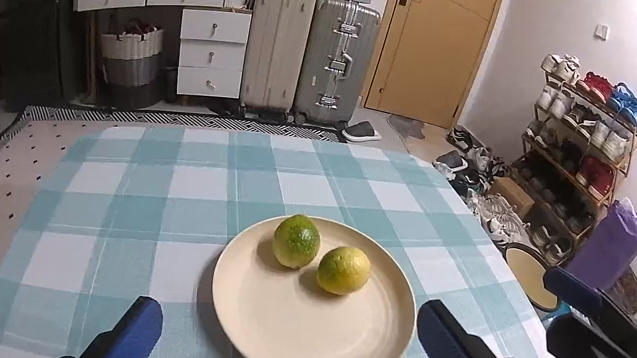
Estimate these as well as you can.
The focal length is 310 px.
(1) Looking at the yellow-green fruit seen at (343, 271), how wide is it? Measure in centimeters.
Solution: 5.1 centimeters
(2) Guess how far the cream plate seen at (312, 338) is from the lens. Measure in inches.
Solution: 10.3 inches
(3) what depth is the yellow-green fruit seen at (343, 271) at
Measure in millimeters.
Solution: 277 millimeters
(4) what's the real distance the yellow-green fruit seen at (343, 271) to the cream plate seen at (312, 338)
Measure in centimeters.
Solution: 6.8 centimeters
